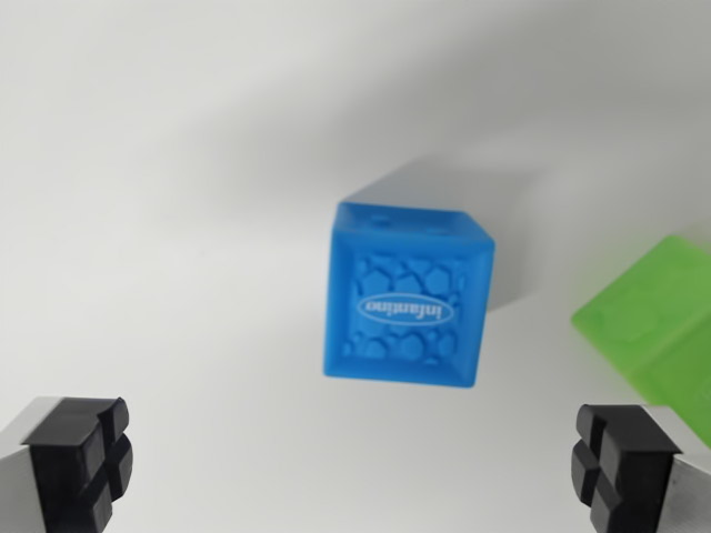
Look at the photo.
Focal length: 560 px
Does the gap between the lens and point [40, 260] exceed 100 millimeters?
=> yes
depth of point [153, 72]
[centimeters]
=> 21.5 centimeters
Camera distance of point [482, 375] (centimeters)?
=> 25.0 centimeters
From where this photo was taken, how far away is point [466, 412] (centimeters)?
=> 25.5 centimeters
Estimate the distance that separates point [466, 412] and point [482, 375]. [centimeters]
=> 1.9 centimeters
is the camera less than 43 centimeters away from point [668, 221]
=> yes
